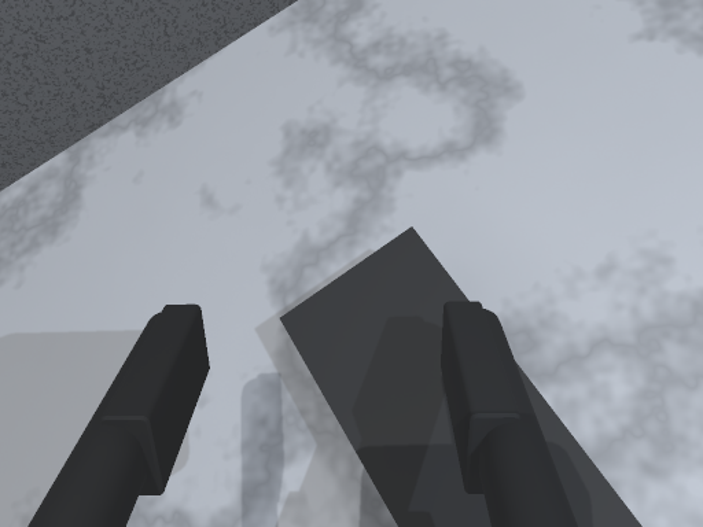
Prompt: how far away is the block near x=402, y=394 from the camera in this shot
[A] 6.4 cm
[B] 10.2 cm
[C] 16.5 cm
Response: [C]

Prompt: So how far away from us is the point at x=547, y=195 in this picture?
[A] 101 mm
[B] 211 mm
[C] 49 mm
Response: [B]

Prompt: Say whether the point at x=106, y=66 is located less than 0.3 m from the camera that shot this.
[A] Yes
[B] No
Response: [B]

